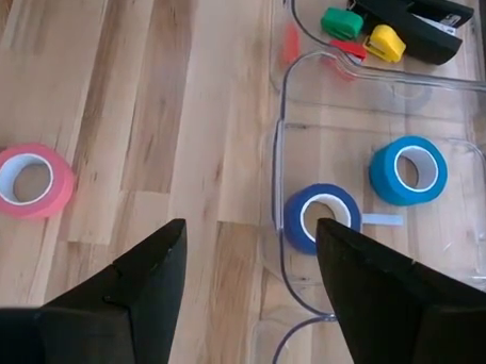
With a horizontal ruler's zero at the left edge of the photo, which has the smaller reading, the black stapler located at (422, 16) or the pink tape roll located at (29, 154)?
the pink tape roll
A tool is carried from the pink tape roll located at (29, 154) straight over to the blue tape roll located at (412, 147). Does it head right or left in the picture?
right
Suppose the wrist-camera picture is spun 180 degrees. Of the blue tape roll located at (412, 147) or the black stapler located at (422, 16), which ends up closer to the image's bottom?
the black stapler
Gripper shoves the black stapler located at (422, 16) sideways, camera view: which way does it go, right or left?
right
